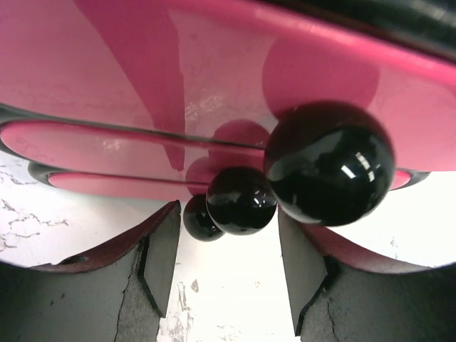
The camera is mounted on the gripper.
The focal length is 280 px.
1. how far from the round black knob at x=330, y=156 are the gripper tips right now
1. 3.7 in 2. 1.7 in 3. 8.1 in
1.
